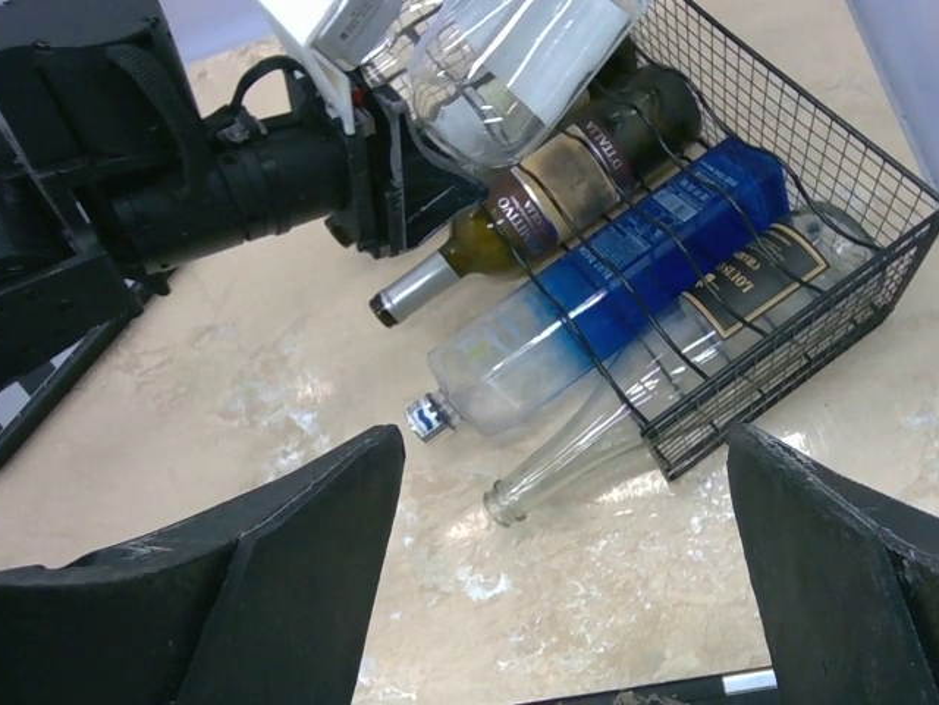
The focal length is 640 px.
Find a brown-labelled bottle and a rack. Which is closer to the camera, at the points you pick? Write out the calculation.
Brown-labelled bottle: pixel (556, 191), depth: about 46.6 cm
Rack: pixel (759, 109), depth: about 53.6 cm
Compare the depths: 46.6 < 53.6
Answer: brown-labelled bottle
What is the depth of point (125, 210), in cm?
29.1
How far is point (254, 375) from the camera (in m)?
0.572
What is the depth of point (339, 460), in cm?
12.5
